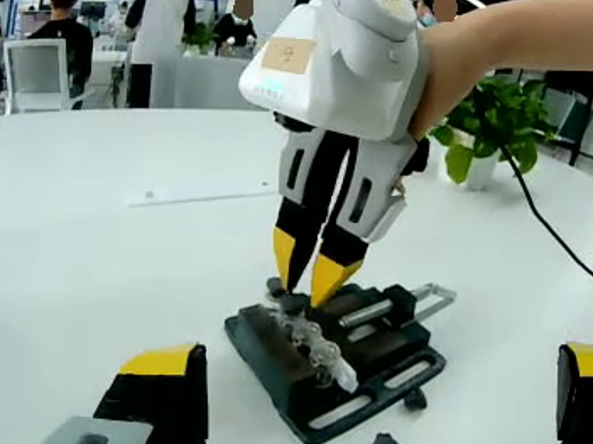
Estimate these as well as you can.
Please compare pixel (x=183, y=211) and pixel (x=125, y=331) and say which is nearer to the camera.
pixel (x=125, y=331)
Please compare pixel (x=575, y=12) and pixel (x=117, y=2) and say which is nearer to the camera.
pixel (x=575, y=12)
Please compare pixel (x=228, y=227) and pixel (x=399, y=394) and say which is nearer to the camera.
pixel (x=399, y=394)
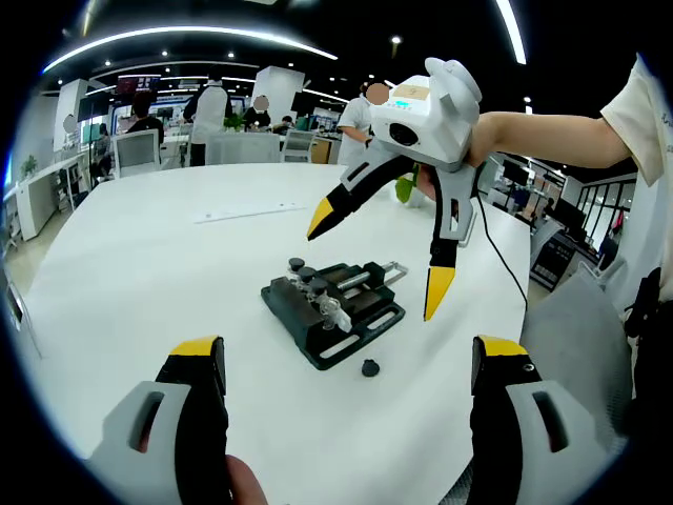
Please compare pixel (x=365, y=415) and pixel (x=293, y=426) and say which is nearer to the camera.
pixel (x=293, y=426)
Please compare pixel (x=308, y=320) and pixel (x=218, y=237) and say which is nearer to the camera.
pixel (x=308, y=320)
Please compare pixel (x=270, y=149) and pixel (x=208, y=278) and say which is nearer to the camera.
pixel (x=208, y=278)
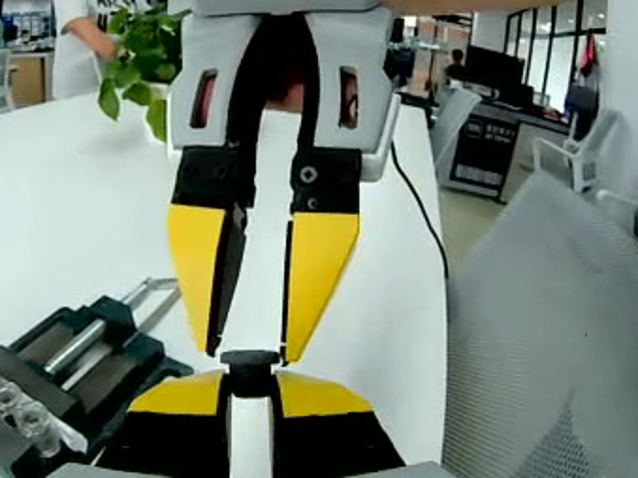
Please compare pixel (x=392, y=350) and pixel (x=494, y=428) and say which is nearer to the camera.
pixel (x=494, y=428)
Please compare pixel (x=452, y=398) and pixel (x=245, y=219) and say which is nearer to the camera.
pixel (x=245, y=219)
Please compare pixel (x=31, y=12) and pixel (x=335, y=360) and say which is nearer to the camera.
pixel (x=335, y=360)
